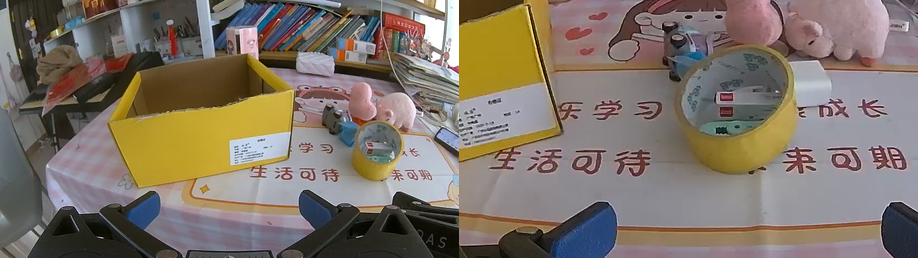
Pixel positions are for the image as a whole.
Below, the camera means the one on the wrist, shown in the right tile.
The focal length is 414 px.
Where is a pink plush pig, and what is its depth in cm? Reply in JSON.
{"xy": [840, 21], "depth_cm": 37.9}
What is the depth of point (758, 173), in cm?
29.1
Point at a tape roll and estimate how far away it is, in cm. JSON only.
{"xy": [739, 110], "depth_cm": 31.0}
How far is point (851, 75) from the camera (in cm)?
39.8
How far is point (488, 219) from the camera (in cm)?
24.1
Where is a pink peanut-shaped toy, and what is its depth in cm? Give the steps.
Pixel: (754, 10)
Opposite edges: (726, 10), (774, 7)
Size in the image = √((774 - 726)² + (10 - 7)²) = 48 px
Real size ≈ 4.8 cm
Depth = focal length × real size / size in the image = 414 × 4.8 / 48 = 41.4 cm
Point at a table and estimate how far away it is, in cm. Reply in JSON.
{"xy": [817, 228], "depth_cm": 25.5}
